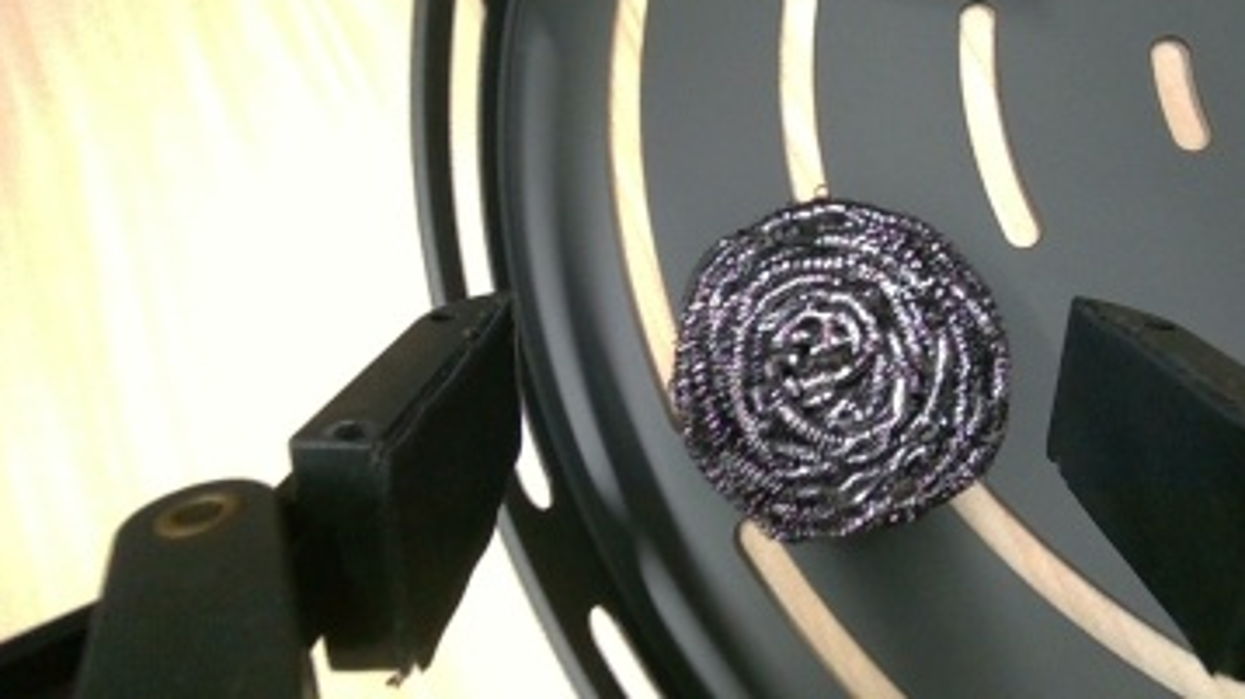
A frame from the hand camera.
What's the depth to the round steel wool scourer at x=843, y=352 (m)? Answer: 0.12
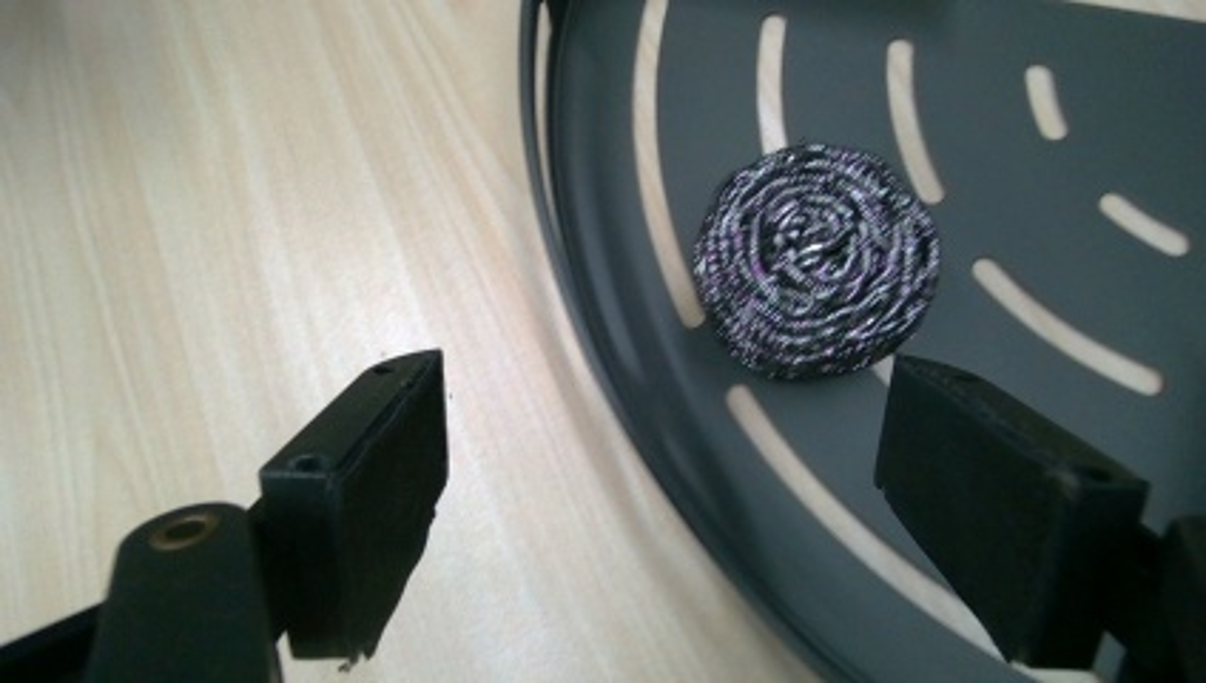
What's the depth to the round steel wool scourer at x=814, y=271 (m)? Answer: 0.15
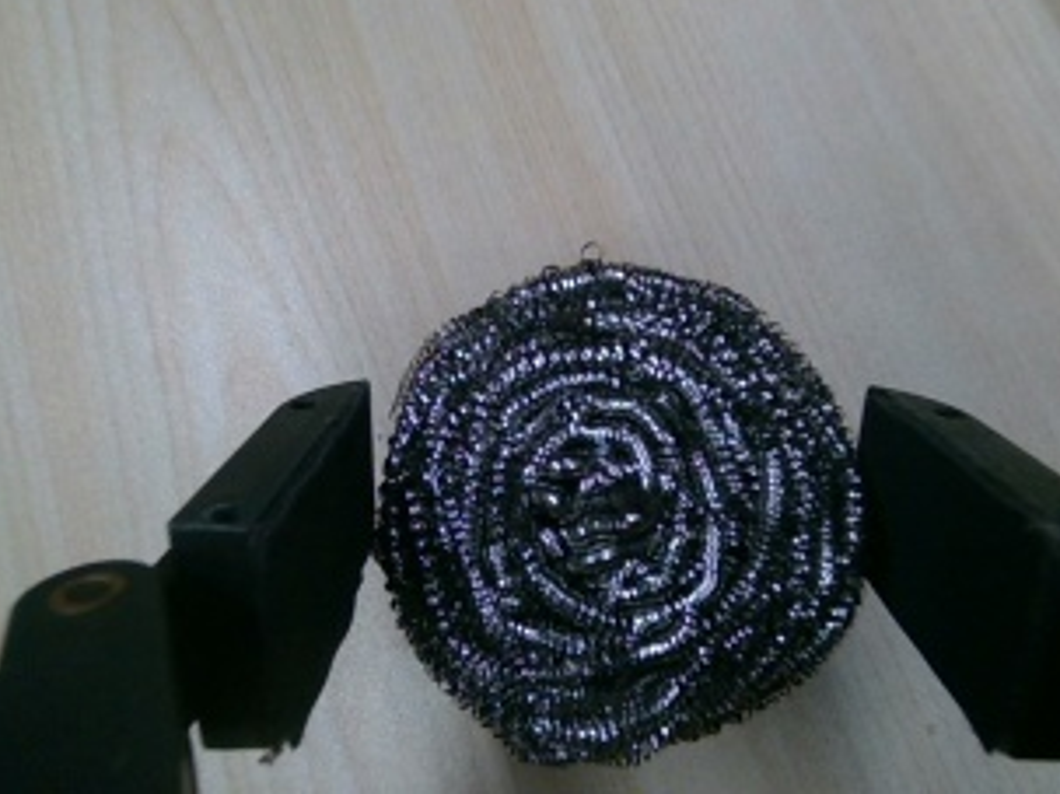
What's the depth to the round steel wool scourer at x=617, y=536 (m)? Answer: 0.08
